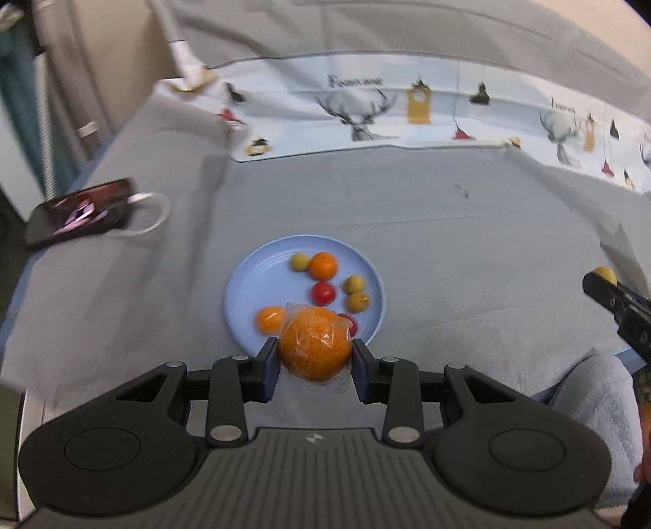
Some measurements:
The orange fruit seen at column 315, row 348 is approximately 3.3 cm in width.
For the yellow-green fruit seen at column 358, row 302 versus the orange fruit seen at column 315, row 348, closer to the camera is the orange fruit.
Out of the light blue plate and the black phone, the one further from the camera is the light blue plate.
